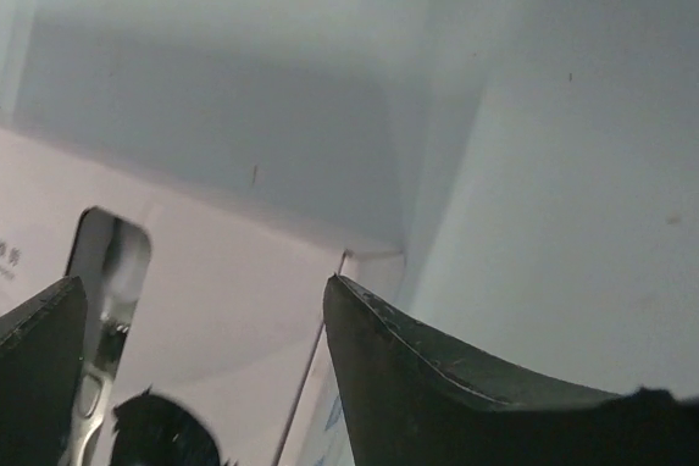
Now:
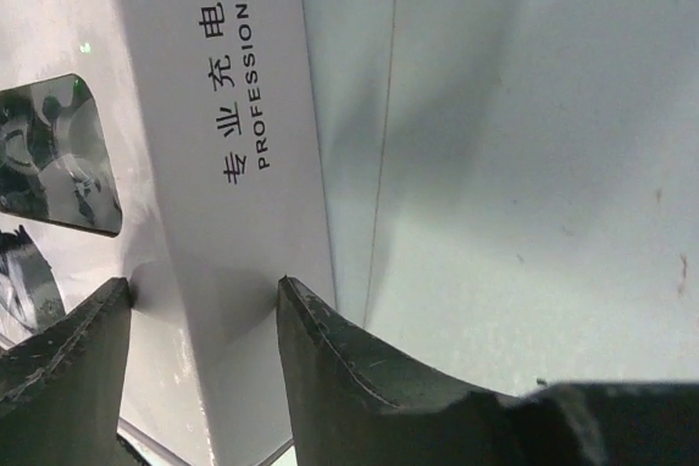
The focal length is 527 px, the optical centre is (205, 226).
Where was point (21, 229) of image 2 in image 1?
out of view
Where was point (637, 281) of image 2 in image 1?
out of view
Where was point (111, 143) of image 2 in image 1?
out of view
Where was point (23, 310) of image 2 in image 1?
out of view
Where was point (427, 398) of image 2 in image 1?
on the gripper
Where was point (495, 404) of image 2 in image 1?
on the gripper
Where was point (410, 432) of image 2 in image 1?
on the gripper
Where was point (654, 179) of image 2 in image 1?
out of view
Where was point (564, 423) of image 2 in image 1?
on the gripper
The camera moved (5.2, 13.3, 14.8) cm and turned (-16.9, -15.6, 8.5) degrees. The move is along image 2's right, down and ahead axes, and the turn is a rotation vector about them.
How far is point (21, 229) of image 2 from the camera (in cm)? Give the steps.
Match in image 1: out of view, so can't triangulate
Depth by eye ~ 19.5 cm
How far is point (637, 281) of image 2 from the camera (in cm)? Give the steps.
Match in image 1: out of view, so can't triangulate
Depth by eye ~ 10.8 cm
